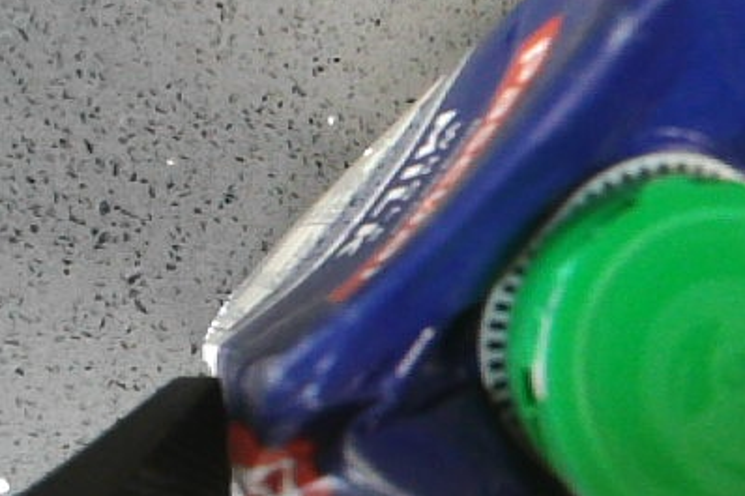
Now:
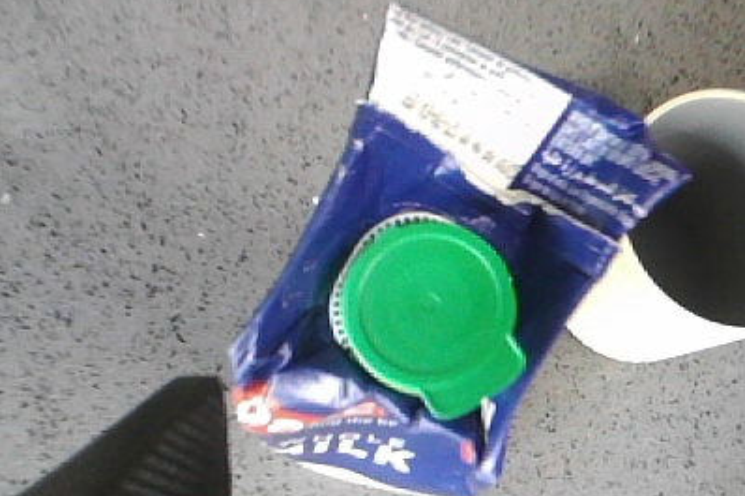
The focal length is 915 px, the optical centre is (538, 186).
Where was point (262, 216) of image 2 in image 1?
[256, 138]
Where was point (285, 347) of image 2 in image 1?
moved
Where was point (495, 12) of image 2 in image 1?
out of view
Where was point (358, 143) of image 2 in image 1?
moved
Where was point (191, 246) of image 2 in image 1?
[156, 176]
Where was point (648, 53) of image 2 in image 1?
out of view
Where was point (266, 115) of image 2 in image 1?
out of view
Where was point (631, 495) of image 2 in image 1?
out of view
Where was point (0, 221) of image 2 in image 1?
out of view
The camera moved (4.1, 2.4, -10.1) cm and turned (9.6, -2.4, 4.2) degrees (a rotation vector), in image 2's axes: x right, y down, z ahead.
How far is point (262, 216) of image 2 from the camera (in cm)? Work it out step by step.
Match in image 1: (256, 138)
Lens distortion: small
With the camera's turn undone = (256, 138) rotated by (-9.6, 2.4, -4.2) degrees = (299, 311)
Shift in y = 311 - 216 = 95 px
Pixels from centre = 311 - 186 = 125 px
Depth = (focal length * move down - pixels from centre * move ahead) / shift = (915 * 2.4 - 125 * (-10.1)) / 95 = (2196 - (-1262.5)) / 95 = 3458.5 / 95 = 36.4 cm
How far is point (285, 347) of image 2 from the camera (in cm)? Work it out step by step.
Match in image 1: it moved, so can't triangulate
Depth by eye: about 17.4 cm
